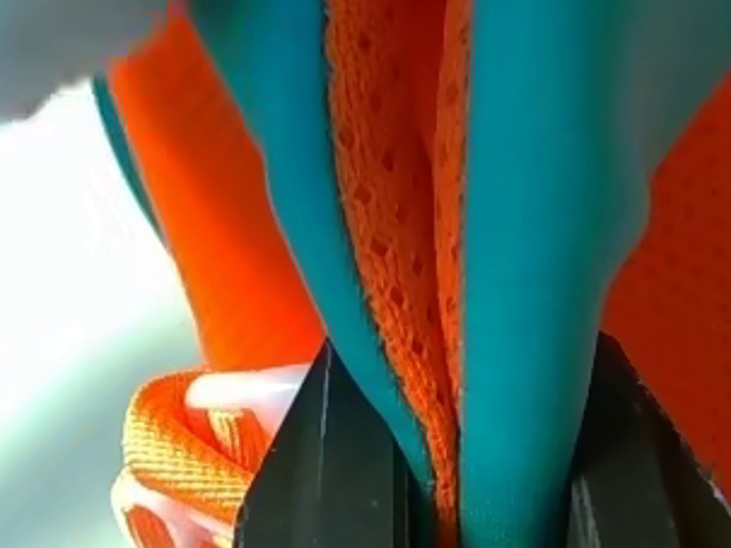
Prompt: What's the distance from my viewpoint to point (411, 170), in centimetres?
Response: around 7.7 cm

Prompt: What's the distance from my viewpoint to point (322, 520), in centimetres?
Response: around 8.2 cm

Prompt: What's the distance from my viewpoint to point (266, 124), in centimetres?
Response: around 7.7 cm

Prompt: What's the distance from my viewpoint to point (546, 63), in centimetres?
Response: around 6.7 cm

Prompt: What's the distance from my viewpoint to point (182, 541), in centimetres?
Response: around 13.1 cm

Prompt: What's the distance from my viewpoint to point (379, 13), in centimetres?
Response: around 7.0 cm

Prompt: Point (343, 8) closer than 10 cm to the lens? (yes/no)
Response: yes

